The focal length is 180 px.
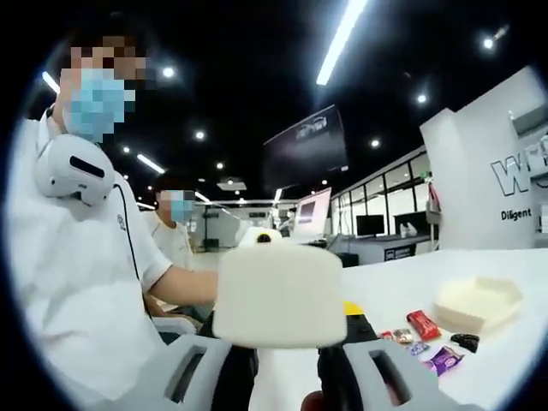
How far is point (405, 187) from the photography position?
3659 millimetres

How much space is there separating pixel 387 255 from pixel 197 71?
3.49 meters

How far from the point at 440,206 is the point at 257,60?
3321 millimetres

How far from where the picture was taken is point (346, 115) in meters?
2.71

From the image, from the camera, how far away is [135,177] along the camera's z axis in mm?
3697

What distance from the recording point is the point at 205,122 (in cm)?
266.5

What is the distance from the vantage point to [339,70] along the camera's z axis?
1.78 m

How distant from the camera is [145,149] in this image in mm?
3005

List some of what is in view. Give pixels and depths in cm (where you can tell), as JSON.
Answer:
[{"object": "cream hexagonal container", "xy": [479, 303]}, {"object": "dark screen", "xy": [306, 150], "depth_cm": 91.0}]

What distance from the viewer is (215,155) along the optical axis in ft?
12.37

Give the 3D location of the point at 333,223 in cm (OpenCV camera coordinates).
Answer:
(165.1, 34.0, 600.8)

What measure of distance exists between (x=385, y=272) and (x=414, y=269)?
129 mm

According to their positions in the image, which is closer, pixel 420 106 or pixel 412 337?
pixel 412 337

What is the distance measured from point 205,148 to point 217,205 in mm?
2129

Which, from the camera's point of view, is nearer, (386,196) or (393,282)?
(393,282)

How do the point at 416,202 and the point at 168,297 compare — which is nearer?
the point at 168,297

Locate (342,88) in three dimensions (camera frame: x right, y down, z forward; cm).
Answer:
(85.6, -185.3, 210.8)

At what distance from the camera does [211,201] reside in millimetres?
5231
